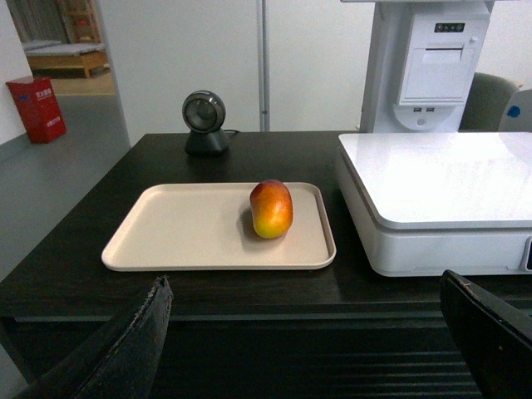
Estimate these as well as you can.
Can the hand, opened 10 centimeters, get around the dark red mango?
yep

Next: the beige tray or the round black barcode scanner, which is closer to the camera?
the beige tray

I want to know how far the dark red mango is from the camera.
approximately 44.7 centimeters

